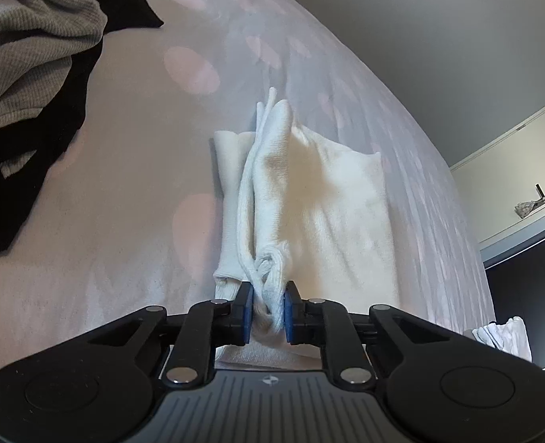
Between the folded cream-white knit garment at (332, 207) and the dotted bedspread at (128, 207), the one that lies farther from the camera is the folded cream-white knit garment.
In the comparison between the spot at (426, 230) and the spot at (139, 175), the closer to the camera is the spot at (139, 175).
From where the picture was taken, the spot at (25, 239) is about 12 centimeters away.
When the spot at (228, 284) and the spot at (416, 176) are compared by distance to the camera, the closer is the spot at (228, 284).
The camera sees the spot at (433, 78) at a depth of 173 centimeters.
The spot at (96, 257) lies at roughly 15 centimeters from the camera.
A straight line from the dotted bedspread at (128, 207) to the folded cream-white knit garment at (332, 207) would be 18 centimeters long.
